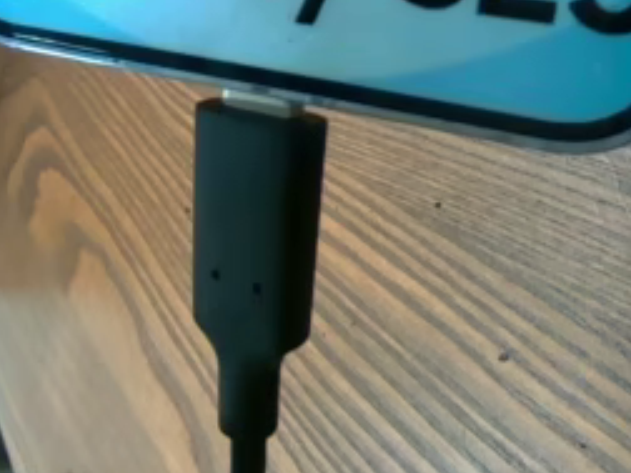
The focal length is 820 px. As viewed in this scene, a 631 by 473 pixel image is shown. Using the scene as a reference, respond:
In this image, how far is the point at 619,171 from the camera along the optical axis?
17.2 centimetres

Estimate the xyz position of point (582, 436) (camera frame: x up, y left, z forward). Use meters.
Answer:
(-0.042, -0.056, 0.169)

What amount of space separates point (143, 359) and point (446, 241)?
0.201m

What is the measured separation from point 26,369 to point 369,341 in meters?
0.364

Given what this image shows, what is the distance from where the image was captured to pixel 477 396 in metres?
0.196

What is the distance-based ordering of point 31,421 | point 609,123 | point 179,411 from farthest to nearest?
point 31,421, point 179,411, point 609,123

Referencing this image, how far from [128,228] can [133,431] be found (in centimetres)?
10.1

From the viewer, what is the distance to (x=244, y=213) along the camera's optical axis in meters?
0.077

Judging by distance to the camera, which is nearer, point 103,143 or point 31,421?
point 103,143

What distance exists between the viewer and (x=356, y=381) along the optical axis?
23.6cm

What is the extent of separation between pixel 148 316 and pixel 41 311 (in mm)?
176

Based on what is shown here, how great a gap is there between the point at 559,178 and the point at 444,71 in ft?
0.430

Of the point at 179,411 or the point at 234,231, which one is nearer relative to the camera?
the point at 234,231

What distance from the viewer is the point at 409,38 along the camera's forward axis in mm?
62

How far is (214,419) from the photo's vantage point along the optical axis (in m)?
0.307

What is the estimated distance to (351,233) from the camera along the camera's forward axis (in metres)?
0.248

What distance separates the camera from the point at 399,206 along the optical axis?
232 millimetres

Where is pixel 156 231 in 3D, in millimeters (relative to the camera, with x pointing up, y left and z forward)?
(2, 74, 380)

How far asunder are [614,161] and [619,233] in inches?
0.63

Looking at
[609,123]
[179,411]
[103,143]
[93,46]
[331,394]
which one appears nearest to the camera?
[609,123]

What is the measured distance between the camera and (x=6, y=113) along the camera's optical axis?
67.7 cm

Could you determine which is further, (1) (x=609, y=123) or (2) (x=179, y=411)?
(2) (x=179, y=411)

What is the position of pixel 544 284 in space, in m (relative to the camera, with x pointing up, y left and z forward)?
(-0.011, -0.052, 0.184)
